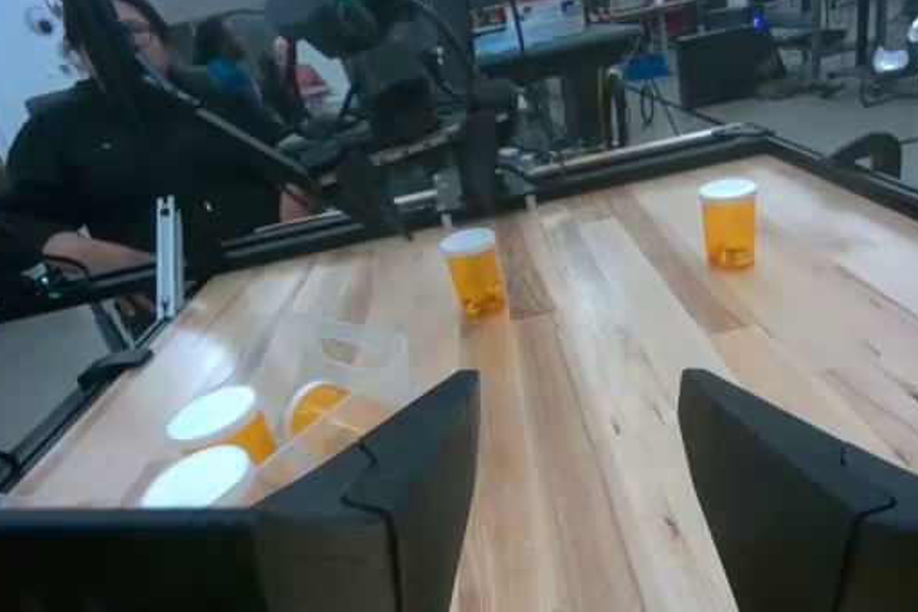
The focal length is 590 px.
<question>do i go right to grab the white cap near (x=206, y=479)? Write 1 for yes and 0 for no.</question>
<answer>0</answer>
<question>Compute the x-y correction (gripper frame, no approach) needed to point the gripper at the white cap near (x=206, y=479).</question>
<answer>left 0.150 meters, down 0.109 meters</answer>
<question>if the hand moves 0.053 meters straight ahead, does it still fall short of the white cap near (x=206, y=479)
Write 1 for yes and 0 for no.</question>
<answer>1</answer>
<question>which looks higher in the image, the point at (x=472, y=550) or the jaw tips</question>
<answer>the jaw tips</answer>
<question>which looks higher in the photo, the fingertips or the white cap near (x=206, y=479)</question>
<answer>the fingertips</answer>
